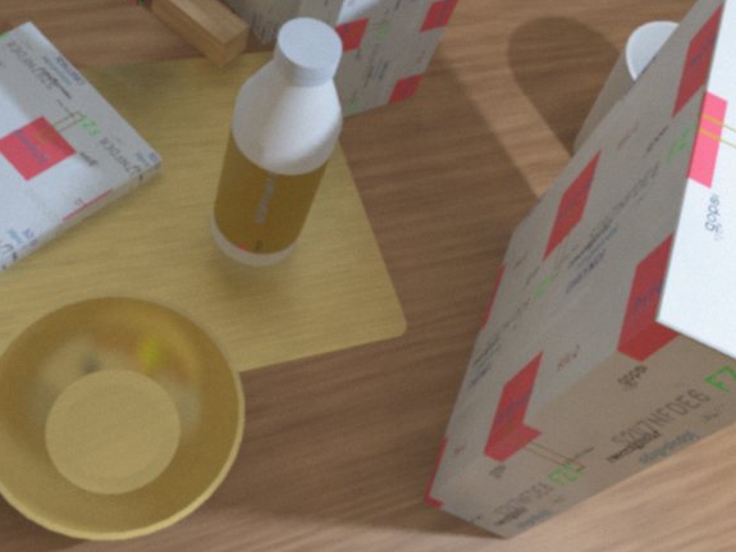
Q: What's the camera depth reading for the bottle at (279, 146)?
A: Approximately 44.4 centimeters.
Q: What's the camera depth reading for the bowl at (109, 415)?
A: Approximately 47.9 centimeters.
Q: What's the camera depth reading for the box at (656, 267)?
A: Approximately 31.8 centimeters.
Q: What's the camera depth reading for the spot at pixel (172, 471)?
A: Approximately 47.1 centimeters.
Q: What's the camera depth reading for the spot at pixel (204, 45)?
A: Approximately 60.4 centimeters.
